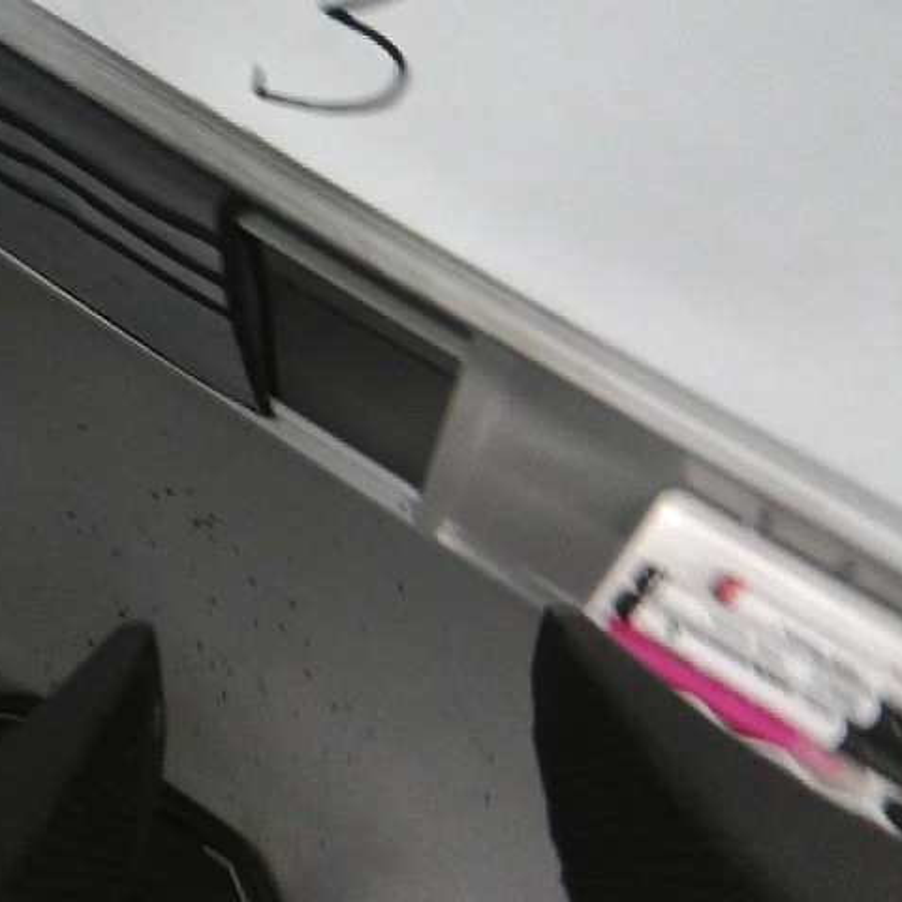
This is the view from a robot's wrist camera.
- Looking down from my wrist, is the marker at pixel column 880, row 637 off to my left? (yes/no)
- no
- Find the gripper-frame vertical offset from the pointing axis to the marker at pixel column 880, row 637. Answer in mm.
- down: 156 millimeters
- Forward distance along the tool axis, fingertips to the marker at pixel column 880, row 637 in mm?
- about 246 millimeters
